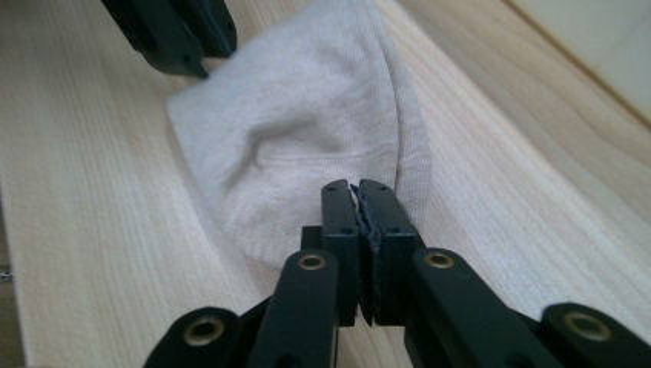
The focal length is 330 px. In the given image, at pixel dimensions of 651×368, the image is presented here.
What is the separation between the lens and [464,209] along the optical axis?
12.4 centimetres

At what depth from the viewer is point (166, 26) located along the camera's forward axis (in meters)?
0.112

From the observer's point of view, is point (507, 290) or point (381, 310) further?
point (507, 290)

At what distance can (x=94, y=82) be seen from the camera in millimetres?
160

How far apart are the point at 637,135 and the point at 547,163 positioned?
38 millimetres

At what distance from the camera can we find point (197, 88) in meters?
0.133

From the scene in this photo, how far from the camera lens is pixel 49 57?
6.64 inches

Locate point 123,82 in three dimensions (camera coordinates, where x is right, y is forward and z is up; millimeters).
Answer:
(-96, 159, 50)

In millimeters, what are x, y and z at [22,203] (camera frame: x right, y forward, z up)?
(-126, 138, -8)

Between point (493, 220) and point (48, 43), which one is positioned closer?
point (493, 220)

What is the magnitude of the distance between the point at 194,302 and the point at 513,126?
0.464ft

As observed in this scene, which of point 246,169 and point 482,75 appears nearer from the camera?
point 246,169

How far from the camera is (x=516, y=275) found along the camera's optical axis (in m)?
0.114

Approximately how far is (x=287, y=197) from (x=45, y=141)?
12.3 cm

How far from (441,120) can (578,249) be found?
0.222 ft

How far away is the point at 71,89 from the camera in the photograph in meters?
0.160

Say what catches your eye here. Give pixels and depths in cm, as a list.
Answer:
- sock (306,115): 11.8 cm

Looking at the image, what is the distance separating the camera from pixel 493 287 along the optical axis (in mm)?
113
